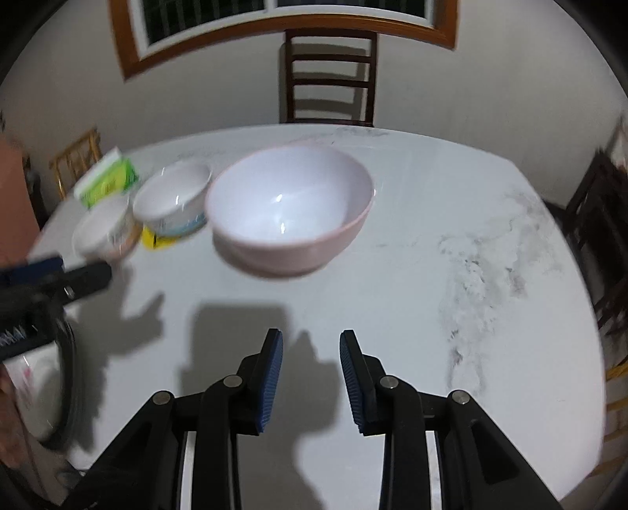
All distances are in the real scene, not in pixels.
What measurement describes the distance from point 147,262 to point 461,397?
33.5cm

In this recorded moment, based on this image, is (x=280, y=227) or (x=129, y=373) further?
(x=280, y=227)

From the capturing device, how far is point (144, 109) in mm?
810

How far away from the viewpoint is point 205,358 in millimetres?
196

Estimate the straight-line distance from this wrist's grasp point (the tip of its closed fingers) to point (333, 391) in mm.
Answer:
81

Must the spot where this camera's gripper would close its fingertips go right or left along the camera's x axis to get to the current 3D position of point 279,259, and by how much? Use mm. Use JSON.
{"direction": "left", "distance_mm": 24}

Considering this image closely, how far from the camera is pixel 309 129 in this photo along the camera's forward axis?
44.5 centimetres

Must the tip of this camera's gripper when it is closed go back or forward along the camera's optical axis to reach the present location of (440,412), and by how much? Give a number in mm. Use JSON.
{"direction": "back", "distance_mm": 67}

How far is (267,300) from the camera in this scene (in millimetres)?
229

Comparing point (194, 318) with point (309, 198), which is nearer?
point (194, 318)

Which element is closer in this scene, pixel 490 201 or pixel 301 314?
pixel 301 314

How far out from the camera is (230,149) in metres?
0.414

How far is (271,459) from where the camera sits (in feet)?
0.481

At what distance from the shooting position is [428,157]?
37.9 cm

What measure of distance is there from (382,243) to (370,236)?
0.017m

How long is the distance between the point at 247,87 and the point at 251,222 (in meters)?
0.955

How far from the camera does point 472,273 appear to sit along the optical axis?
0.771ft

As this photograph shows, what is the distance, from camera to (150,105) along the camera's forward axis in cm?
79.9

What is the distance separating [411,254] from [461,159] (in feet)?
1.038

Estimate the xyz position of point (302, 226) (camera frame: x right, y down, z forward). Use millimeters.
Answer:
(-9, -52, 277)

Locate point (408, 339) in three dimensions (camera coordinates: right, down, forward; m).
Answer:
(0.089, 0.062, 0.200)

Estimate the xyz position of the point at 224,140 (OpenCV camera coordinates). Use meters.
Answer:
(-0.185, -0.283, 0.444)

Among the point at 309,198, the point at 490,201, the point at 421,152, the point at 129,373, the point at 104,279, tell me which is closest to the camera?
the point at 104,279

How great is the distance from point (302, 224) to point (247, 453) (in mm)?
244

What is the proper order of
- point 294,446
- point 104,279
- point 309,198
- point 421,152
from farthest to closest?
1. point 421,152
2. point 309,198
3. point 294,446
4. point 104,279

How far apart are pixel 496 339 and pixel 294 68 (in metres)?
1.100

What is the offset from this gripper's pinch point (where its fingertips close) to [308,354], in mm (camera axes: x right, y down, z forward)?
(-2, 35, 69)
